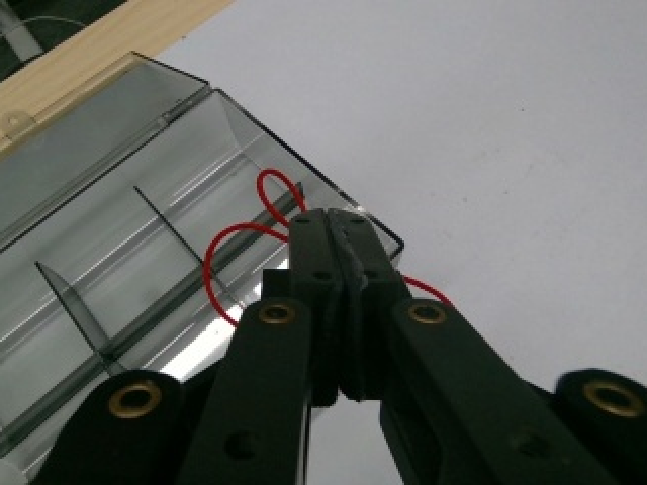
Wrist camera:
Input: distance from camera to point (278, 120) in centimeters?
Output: 25.9 cm
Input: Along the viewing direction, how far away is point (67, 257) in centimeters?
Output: 21.2 cm
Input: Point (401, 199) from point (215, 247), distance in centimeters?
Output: 9.9 cm
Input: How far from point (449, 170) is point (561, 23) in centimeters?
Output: 13.4 cm
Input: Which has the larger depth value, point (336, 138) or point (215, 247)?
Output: point (336, 138)
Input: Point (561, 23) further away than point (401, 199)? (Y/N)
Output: Y
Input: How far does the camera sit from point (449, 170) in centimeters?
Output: 23.9 cm
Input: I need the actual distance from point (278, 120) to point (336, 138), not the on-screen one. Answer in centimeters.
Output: 3.8 cm
